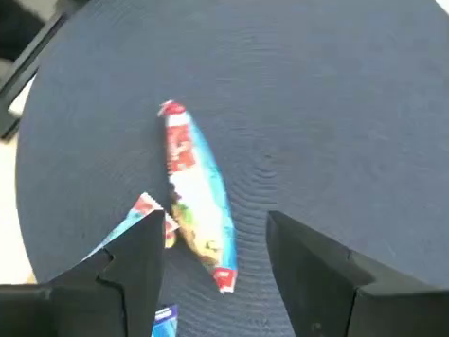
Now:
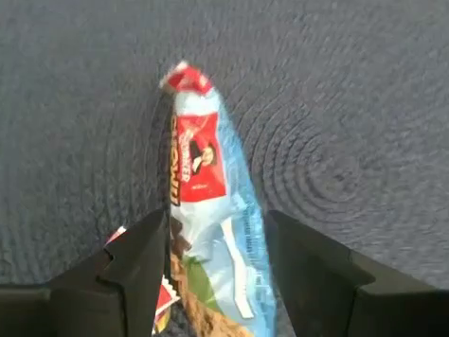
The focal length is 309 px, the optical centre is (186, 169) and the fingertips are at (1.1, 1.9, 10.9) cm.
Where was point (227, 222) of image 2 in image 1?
[202, 184]
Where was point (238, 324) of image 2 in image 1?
[214, 242]
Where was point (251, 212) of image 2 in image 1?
[215, 177]
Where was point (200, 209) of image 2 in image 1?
[184, 177]
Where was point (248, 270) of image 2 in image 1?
[216, 209]
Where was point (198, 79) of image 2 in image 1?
[177, 108]
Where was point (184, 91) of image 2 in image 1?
[170, 115]
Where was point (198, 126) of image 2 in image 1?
[178, 131]
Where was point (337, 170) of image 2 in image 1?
[266, 153]
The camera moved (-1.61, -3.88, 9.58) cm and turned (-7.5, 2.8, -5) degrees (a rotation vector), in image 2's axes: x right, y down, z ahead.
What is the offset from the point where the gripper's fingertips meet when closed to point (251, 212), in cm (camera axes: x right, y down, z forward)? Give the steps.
In image 1: (215, 177)
Lens distortion: small
With the camera's turn undone = (215, 177) rotated by (7.5, -2.8, 5) degrees = (201, 138)
Disparity in y = 138 - 212 = -74 px
Pixels from centre = 138 - 169 = -31 px
Depth = (focal length × move down - pixels from centre × move ahead) / disparity = (309 × (-3.88) - (-31) × 9.58) / (-74) = (-1198.92 - (-296.98)) / (-74) = -901.94 / (-74) = 12.2 cm
Right of the camera = (x - centre x) × depth / focal length = (251 - 186) × 12.2 / 309 = 2.6 cm
Down from the camera = (y - centre y) × depth / focal length = (212 - 169) × 12.2 / 309 = 1.7 cm
From the fingertips = (right, down, depth) - fingertips = (2.6, 1.7, 12.2) - (1.1, 1.9, 10.9) = (1.5, -0.2, 1.3) cm
Between the fingers? maybe
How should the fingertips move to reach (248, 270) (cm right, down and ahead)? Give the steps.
In image 1: (216, 209)
Lens distortion: small
With the camera's turn undone = (216, 209) rotated by (7.5, -2.8, 5) degrees = (199, 170)
Disparity in y = 170 - 270 = -100 px
Pixels from centre = 170 - 169 = 1 px
Depth = (focal length × move down - pixels from centre × move ahead) / disparity = (309 × (-3.88) - 1 × 9.58) / (-100) = (-1198.92 - 9.58) / (-100) = -1208.5 / (-100) = 12.1 cm
Right of the camera = (x - centre x) × depth / focal length = (248 - 186) × 12.1 / 309 = 2.4 cm
Down from the camera = (y - centre y) × depth / focal length = (270 - 169) × 12.1 / 309 = 4.0 cm
From the fingertips = (right, down, depth) - fingertips = (2.4, 4.0, 12.1) - (1.1, 1.9, 10.9) = (1.3, 2.1, 1.2) cm
Between the fingers? no
